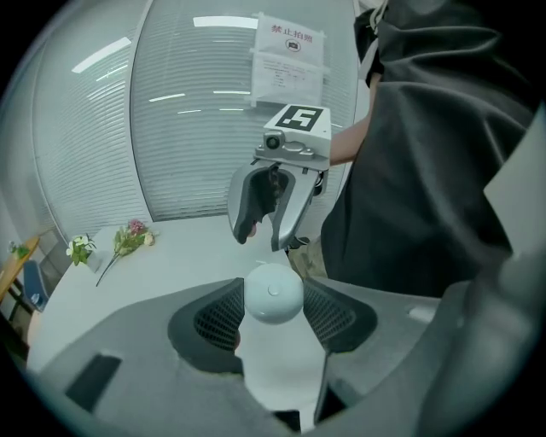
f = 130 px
The tape measure at x=273, y=292 is at a depth of 9.2 cm.
A string stretched from the tape measure at x=273, y=292 to pixel x=312, y=283 would measure 3.1 cm.
Relative to the camera, pixel x=184, y=270 sits at a depth of 32.2 cm.
From the viewpoint of this photo, pixel x=227, y=264 is 36.4 cm away.
The additional distance from the camera to pixel x=267, y=152, beyond pixel x=229, y=282, is 7.2 cm.
In camera coordinates, pixel x=312, y=283 has a depth of 8.6 cm.
For pixel x=267, y=297 versus pixel x=264, y=201, closer to the camera is pixel x=267, y=297.
